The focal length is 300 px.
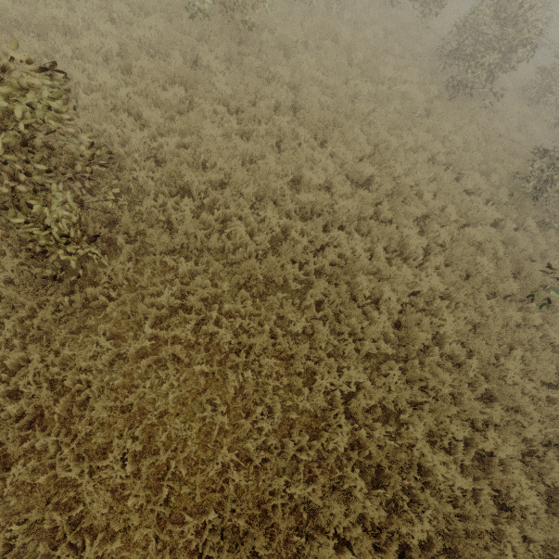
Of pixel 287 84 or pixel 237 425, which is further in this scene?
pixel 287 84

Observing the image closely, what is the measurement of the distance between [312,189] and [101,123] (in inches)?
206

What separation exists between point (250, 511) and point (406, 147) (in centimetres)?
1078

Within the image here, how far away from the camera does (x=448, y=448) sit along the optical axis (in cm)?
638

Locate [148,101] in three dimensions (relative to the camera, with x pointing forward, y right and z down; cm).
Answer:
(752, -325, -443)

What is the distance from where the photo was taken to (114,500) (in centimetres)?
448

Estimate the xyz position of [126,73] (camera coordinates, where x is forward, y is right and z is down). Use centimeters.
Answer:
(811, -409, -551)

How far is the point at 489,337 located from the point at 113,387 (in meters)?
8.65

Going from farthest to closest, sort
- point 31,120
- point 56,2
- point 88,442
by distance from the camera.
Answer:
point 56,2 → point 88,442 → point 31,120

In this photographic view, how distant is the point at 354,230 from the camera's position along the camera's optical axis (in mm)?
7825

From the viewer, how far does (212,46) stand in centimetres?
920

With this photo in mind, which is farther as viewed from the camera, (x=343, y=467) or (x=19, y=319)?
(x=343, y=467)

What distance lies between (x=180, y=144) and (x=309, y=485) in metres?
7.96

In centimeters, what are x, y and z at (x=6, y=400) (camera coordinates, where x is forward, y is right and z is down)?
(448, -408, 181)

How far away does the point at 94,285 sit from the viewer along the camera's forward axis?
568 centimetres

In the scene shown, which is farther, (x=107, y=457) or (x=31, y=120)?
(x=107, y=457)

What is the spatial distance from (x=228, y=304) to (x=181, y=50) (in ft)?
26.5

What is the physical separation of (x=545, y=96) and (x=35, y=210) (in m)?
21.6

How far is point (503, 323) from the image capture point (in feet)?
27.0

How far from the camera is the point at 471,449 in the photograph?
21.0 feet

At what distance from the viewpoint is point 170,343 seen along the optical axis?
5528 millimetres

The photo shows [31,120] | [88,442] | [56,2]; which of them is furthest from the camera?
[56,2]

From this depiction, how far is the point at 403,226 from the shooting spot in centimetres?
869
